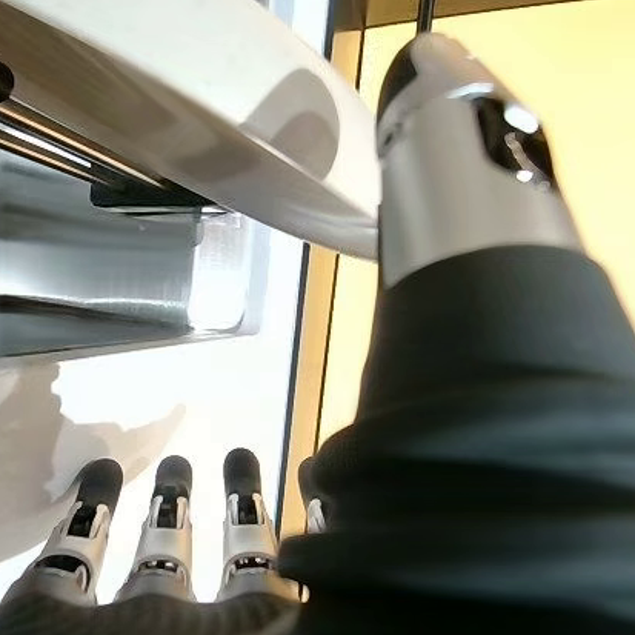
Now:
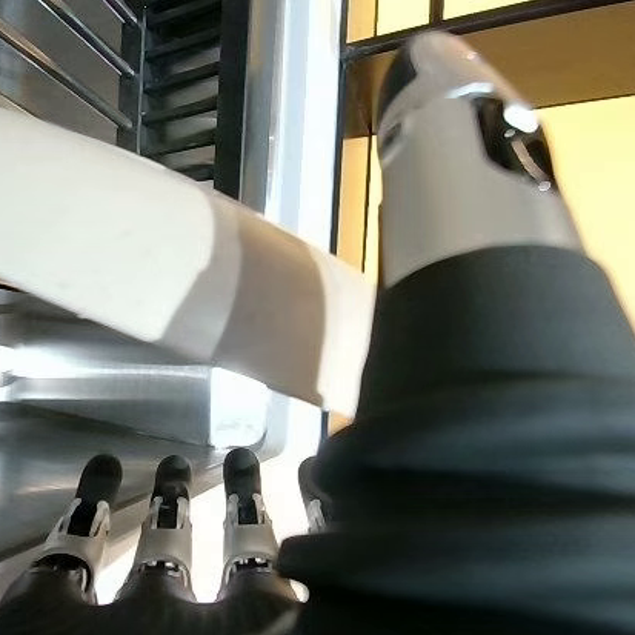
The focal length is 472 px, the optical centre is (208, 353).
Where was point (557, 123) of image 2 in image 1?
[549, 18]
